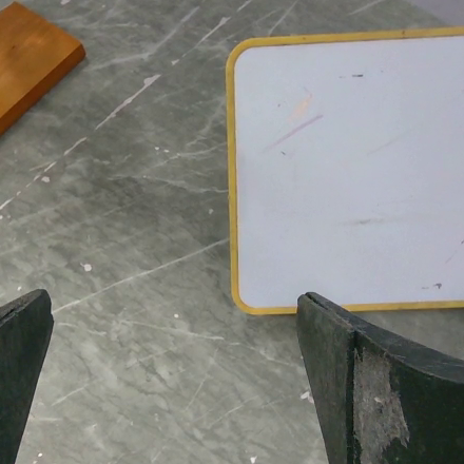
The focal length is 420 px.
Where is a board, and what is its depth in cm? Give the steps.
Location: (374, 139)
Edge pixels: (370, 33), (380, 309)
Apparent span = sqrt((380 - 370)**2 + (309 - 33)**2) = 276 px
Actual span ~ 21.0 cm
Distance = focal length * actual span / apparent span = 420 * 21.0 / 276 = 32.0 cm
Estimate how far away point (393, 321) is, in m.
0.360
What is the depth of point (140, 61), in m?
0.480
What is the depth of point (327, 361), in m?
0.119
